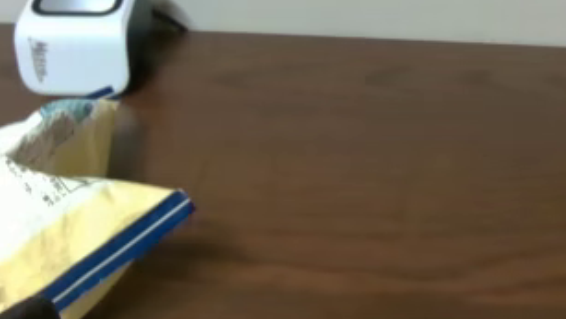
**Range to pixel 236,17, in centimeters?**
roughly 61 cm

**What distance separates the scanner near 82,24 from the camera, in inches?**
roughly 19 in

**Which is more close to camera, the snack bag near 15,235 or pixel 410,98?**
the snack bag near 15,235

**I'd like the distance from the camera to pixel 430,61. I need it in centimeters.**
roughly 55 cm

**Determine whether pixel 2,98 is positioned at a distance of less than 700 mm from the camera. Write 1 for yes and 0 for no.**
1

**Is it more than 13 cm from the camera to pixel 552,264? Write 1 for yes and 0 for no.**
1

